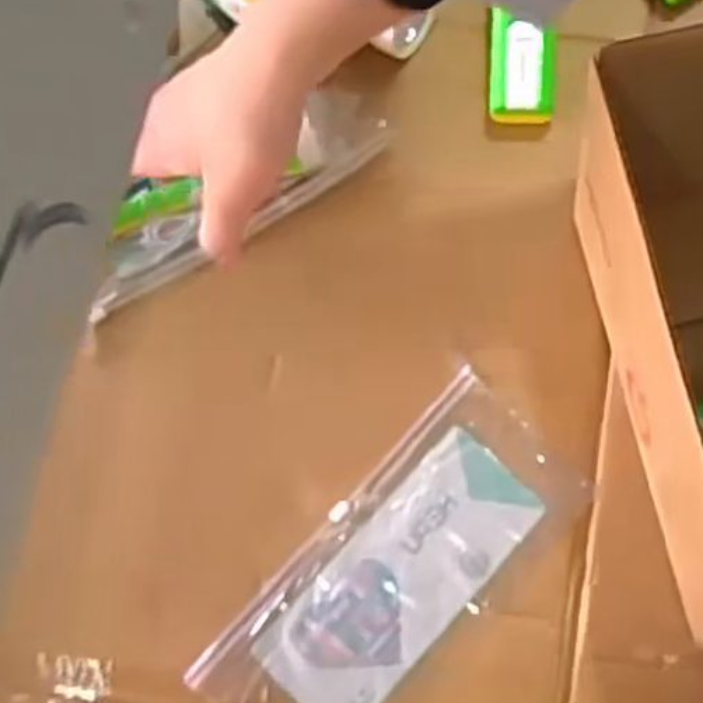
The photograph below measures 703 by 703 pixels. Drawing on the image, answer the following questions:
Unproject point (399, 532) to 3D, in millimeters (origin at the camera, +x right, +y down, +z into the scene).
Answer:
(30, 103, 577)

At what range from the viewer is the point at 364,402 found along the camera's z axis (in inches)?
24.74

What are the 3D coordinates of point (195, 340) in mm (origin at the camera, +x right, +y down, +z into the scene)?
(-91, -8, 620)

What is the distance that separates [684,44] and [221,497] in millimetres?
370

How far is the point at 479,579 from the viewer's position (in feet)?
1.852

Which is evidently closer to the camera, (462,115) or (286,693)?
(286,693)

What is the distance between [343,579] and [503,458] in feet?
0.370

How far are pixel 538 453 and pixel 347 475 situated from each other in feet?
0.395

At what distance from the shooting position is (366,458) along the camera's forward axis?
623mm

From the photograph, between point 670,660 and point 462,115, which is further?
point 462,115

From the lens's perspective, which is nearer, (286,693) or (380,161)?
(286,693)

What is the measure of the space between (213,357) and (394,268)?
124 millimetres

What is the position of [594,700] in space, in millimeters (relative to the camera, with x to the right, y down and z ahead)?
(135, 193, 542)

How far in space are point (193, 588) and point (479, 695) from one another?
173mm

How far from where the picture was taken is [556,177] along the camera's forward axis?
0.631 m

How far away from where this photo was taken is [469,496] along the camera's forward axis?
57.4 centimetres

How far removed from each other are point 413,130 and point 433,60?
0.151 ft

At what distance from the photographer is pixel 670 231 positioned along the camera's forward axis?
577 mm

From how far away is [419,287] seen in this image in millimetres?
636

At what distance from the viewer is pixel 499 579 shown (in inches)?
22.20

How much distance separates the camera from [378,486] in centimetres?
58.2
